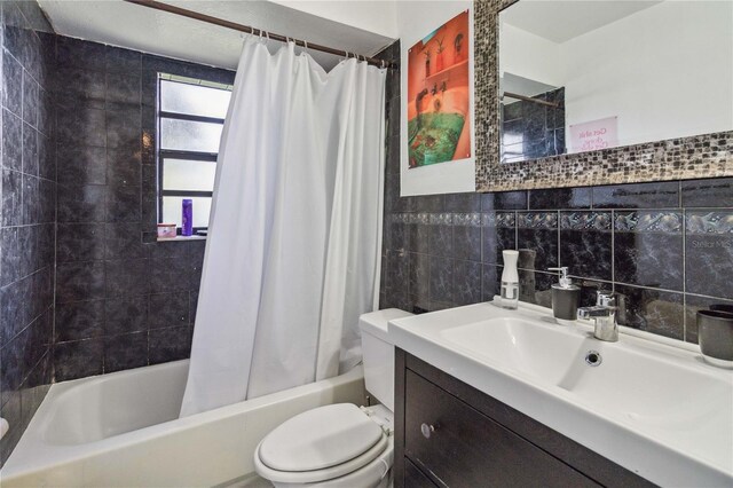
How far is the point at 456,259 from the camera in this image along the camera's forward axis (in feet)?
4.84

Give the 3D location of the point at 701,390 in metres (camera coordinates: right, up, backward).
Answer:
(0.66, -0.29, -0.66)

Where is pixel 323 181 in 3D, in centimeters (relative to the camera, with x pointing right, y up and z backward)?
(-22, 32, -174)

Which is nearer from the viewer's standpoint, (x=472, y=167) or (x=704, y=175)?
(x=704, y=175)

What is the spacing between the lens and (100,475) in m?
1.17

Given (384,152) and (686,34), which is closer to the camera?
(686,34)

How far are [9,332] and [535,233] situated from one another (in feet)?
6.21

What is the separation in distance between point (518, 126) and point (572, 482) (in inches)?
41.5

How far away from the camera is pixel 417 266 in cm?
172

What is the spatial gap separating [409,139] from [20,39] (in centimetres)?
163

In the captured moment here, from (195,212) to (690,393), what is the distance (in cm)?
242

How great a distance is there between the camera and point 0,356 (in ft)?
3.65

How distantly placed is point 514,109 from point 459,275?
684 mm

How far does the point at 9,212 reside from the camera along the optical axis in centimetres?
120

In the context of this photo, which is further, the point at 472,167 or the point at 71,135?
the point at 71,135

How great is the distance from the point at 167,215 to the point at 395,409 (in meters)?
1.88

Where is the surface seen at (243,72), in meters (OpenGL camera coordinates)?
(-0.57, 0.79, -1.54)

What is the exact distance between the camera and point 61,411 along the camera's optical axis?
157 cm

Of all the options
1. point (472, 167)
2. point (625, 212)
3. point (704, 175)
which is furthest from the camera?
point (472, 167)

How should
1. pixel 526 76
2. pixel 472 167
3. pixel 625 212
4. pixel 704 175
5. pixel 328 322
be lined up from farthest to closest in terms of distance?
1. pixel 328 322
2. pixel 472 167
3. pixel 526 76
4. pixel 625 212
5. pixel 704 175

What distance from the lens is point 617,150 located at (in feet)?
3.00

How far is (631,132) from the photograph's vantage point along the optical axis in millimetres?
893

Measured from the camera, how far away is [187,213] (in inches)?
81.6
